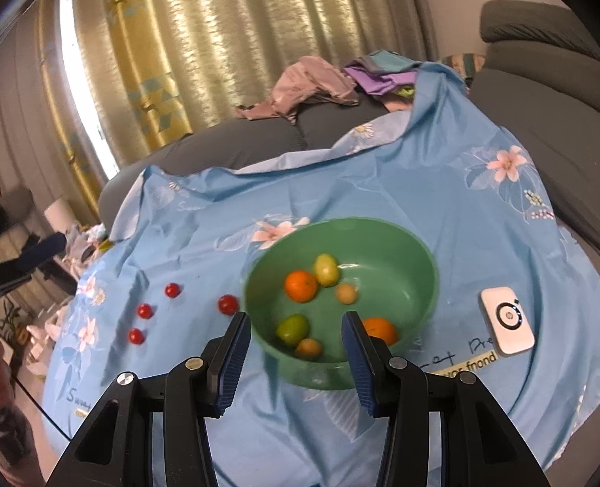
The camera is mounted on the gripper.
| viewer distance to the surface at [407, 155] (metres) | 0.574 |
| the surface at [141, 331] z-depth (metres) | 0.330 |
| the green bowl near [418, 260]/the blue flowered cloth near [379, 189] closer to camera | green bowl |
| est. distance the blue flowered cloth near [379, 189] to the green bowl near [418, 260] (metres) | 0.299 |
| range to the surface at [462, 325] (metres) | 0.229 |
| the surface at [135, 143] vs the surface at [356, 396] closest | surface at [356, 396] |
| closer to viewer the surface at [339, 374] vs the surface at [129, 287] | surface at [339, 374] |
